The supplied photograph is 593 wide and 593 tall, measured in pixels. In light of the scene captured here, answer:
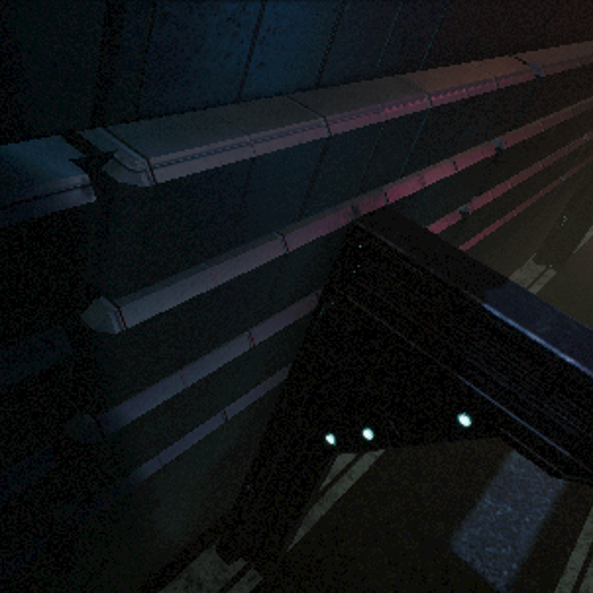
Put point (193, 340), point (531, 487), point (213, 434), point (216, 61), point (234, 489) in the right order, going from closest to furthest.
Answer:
point (216, 61), point (193, 340), point (213, 434), point (234, 489), point (531, 487)

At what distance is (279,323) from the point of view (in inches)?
212

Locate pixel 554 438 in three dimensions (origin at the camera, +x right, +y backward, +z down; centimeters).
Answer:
(184, -482, 100)

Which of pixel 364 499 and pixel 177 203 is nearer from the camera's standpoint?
pixel 177 203

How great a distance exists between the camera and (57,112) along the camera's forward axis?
247 centimetres

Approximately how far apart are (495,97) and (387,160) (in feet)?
6.57

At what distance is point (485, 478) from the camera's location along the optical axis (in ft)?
34.2

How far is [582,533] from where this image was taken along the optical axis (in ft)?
33.5

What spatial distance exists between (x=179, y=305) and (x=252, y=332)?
1.41 meters

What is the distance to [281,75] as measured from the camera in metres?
3.56

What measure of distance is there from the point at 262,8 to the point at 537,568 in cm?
890

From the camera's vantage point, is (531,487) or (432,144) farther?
(531,487)

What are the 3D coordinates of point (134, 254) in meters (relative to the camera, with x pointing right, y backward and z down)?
(-0.82, -3.10, -0.22)

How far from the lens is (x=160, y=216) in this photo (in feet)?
10.1

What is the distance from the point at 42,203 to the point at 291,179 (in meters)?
1.83

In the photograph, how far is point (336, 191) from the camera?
460 cm

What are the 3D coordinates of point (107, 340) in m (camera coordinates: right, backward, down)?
(-1.06, -3.43, 0.23)

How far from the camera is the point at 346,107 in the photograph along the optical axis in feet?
14.0

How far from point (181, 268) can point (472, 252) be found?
7317 mm

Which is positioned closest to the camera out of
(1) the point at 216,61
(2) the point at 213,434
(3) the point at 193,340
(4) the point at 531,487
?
(1) the point at 216,61

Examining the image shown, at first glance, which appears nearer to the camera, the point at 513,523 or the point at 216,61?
the point at 216,61

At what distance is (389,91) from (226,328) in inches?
87.5

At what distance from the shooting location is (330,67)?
3936 mm
